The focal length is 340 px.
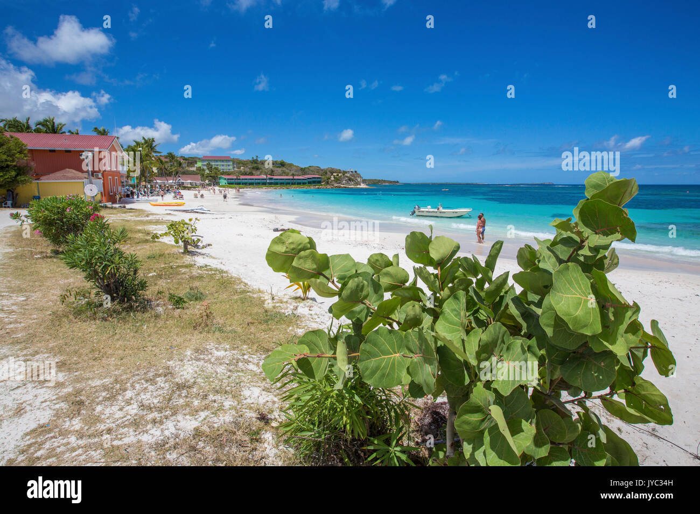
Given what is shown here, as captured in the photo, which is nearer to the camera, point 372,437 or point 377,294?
point 377,294

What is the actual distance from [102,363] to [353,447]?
3556mm

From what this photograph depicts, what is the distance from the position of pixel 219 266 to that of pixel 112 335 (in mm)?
4827

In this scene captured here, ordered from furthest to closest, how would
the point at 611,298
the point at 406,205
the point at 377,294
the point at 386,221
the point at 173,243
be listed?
the point at 406,205
the point at 386,221
the point at 173,243
the point at 377,294
the point at 611,298

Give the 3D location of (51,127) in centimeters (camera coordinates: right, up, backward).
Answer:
(-3921, 1708, -4431)

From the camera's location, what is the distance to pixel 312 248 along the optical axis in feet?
4.02

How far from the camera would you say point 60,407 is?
128 inches

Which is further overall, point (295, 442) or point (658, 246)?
point (658, 246)

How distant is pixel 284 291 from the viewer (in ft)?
24.9

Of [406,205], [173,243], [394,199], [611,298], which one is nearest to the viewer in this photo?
[611,298]

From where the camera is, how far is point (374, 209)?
138 ft

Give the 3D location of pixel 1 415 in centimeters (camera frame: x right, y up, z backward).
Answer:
(-323, -147, -313)

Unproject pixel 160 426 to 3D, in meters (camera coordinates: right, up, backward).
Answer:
(-1.69, -1.51, -3.00)

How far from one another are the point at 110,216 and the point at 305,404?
81.5 feet

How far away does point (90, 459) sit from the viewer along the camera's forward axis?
259cm

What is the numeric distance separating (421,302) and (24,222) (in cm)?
1949

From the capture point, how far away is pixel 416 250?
138 centimetres

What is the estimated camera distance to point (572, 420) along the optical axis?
1150 millimetres

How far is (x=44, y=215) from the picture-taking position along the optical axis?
955 cm

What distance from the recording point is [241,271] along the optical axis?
919 cm

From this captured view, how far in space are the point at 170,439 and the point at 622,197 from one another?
3.41m

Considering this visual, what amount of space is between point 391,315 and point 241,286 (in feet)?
23.2

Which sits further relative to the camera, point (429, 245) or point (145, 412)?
point (145, 412)
